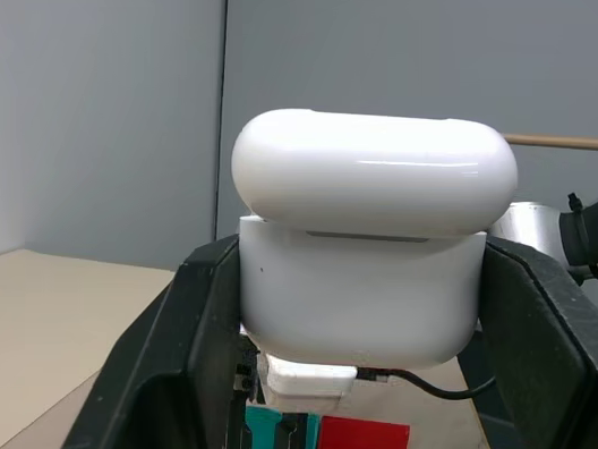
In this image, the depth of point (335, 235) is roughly 8 centimetres.
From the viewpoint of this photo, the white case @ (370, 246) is 9 centimetres away.
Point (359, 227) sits 8 centimetres from the camera.
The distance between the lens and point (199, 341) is 7 centimetres.
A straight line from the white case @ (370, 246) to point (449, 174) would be 2 centimetres long.
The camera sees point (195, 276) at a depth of 8 centimetres.
